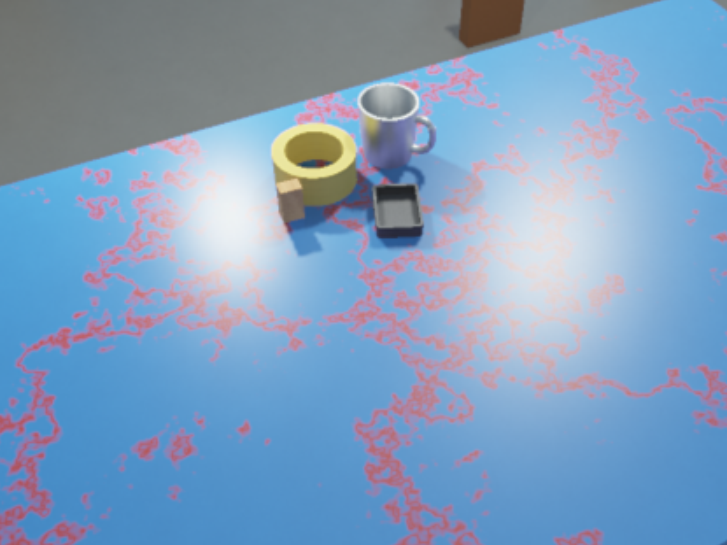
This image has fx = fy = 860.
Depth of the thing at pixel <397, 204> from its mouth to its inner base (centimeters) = 1.5
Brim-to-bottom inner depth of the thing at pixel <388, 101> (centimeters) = 8.0
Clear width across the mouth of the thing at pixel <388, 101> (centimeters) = 7.3
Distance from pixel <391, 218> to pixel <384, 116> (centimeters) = 16.9
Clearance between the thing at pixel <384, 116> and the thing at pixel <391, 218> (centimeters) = 4.9
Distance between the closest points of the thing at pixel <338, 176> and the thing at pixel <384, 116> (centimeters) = 1.7
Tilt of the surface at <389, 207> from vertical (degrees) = 90
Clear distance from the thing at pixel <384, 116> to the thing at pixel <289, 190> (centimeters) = 12.0
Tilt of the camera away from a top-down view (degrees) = 42
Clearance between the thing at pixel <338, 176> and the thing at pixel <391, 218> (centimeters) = 2.9
